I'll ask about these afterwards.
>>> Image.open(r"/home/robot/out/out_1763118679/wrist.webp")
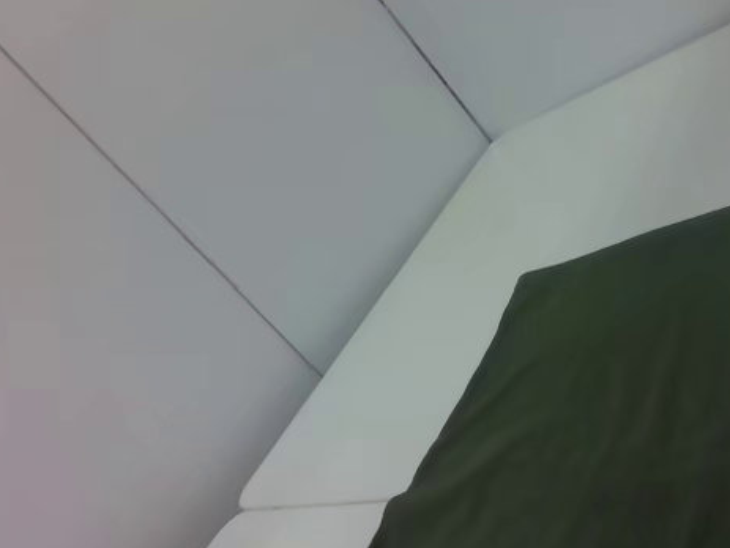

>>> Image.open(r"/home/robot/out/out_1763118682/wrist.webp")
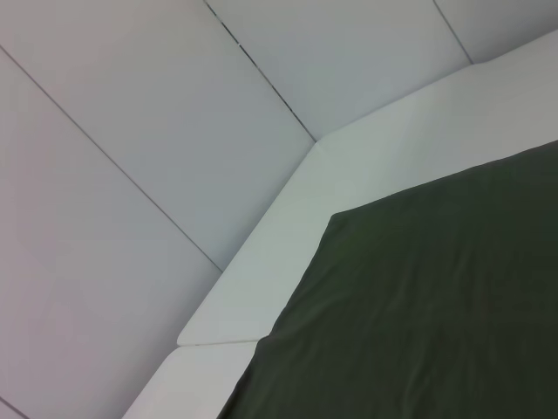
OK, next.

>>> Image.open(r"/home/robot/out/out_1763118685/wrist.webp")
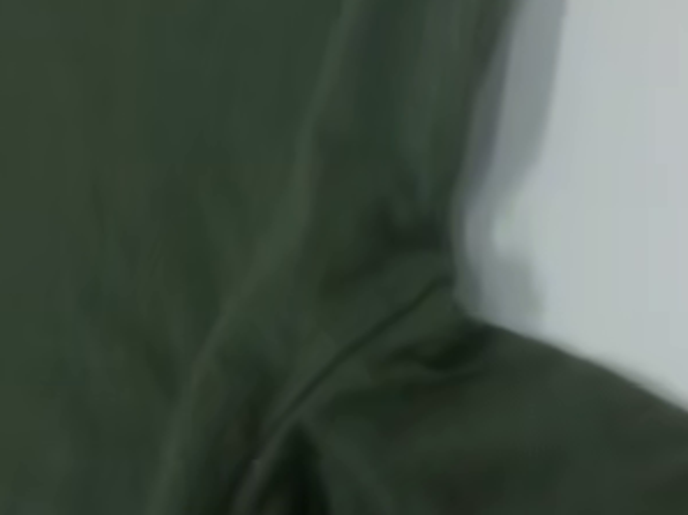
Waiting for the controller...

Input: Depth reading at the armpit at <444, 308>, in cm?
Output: 26.4 cm
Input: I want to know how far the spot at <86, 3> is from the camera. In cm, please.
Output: 32.4 cm
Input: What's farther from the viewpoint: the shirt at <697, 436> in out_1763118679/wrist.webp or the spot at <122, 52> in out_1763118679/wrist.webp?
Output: the spot at <122, 52> in out_1763118679/wrist.webp
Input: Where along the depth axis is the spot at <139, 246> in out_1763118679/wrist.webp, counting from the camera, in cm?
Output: 93.1 cm
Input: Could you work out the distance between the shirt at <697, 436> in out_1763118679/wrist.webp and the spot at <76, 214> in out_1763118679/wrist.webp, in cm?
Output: 61.1 cm
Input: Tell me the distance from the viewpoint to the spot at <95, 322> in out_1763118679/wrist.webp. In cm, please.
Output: 90.0 cm
